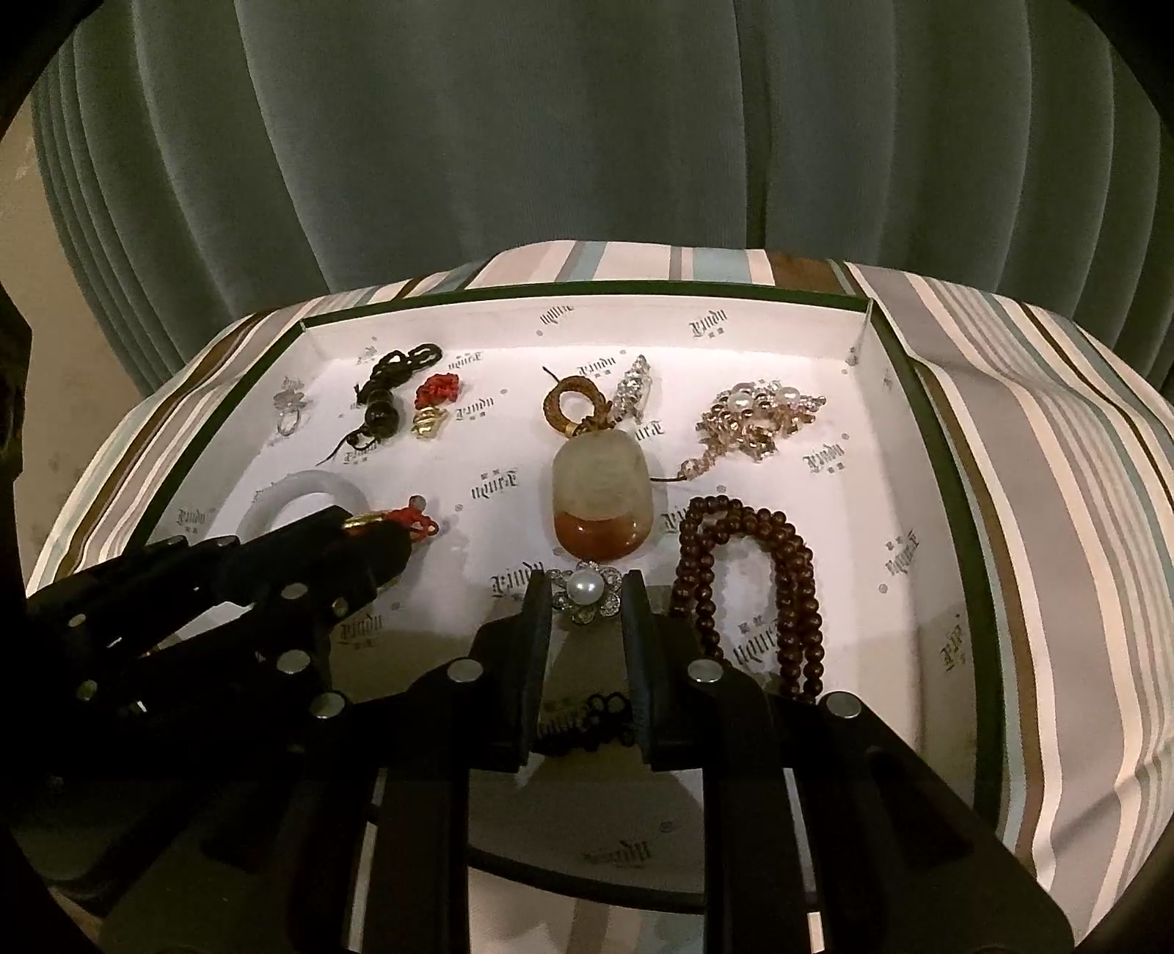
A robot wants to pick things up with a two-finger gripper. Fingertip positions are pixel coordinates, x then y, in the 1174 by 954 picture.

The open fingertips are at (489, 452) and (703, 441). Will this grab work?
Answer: Yes

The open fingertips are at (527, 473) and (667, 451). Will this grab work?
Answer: Yes

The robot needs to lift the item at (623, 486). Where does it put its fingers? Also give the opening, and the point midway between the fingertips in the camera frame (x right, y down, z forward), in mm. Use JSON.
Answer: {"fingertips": [[515, 432], [687, 474]], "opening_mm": 71, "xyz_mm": [3, -9, 168]}

